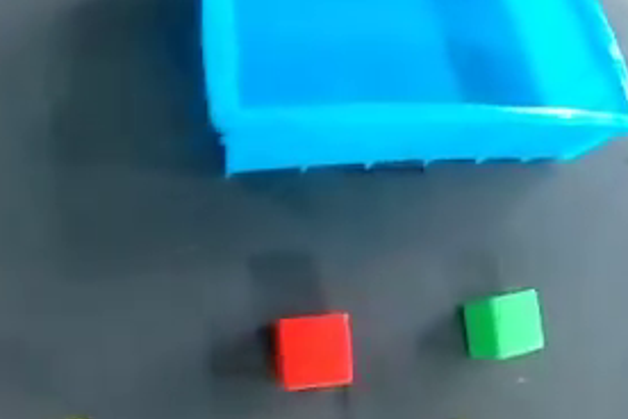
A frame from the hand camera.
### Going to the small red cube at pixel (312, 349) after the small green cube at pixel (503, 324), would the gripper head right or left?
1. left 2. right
1

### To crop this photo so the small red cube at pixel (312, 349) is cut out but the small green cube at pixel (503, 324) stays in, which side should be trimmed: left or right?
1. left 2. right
1

